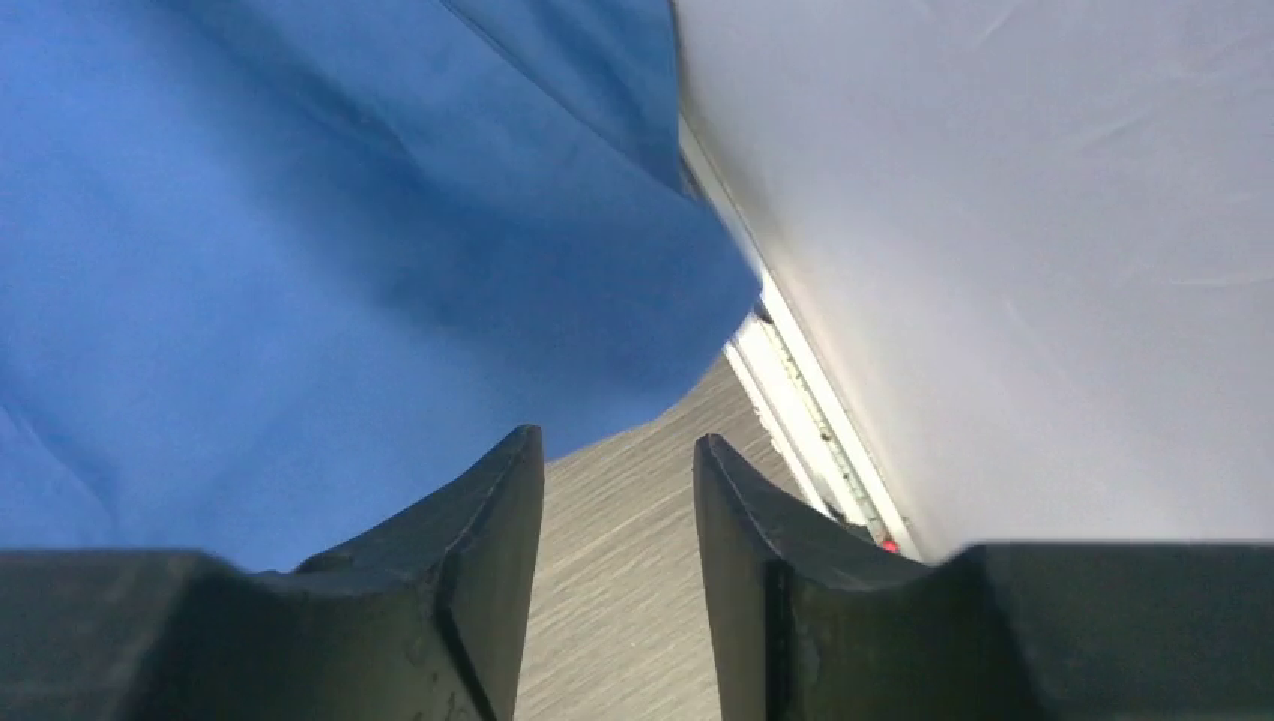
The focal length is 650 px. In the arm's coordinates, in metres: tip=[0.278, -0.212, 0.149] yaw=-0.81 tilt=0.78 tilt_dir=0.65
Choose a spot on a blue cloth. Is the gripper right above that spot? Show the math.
Blue cloth: pixel (364, 254)
Spot straight below the gripper: (592, 391)
Offset right in the picture ≈ -0.081 m
Offset up in the picture ≈ 0.051 m
Picture right, in the arm's axes = (cos(yaw), sin(yaw)) = (cos(-0.81), sin(-0.81)) = (0.689, -0.724)
Picture up, in the arm's axes = (-sin(yaw), cos(yaw)) = (0.724, 0.689)
Move = offset right * picture right + offset up * picture up = -0.081 * (0.689, -0.724) + 0.051 * (0.724, 0.689) = (-0.019, 0.094) m
Target = tip + move = (0.278, -0.212) + (-0.019, 0.094) = (0.259, -0.118) m
Length of the move = sqrt((-0.019)^2 + 0.094^2) = 0.096 m
Lined up (within 0.02 m)? 0.096 >= 0.02, so no
